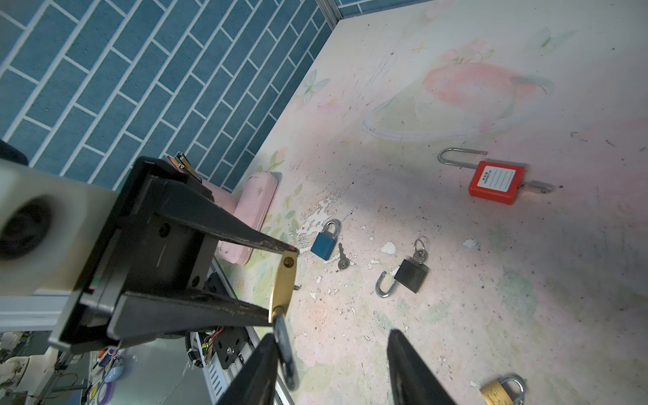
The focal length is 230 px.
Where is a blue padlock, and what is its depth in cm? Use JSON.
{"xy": [322, 248], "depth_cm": 38.1}
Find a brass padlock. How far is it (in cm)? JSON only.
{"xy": [493, 393], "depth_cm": 21.3}
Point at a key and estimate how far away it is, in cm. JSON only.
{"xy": [343, 263], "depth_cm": 36.3}
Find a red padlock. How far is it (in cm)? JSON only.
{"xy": [496, 182], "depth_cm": 26.6}
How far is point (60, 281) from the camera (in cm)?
11.0
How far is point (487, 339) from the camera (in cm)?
23.6
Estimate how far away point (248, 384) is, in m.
0.067
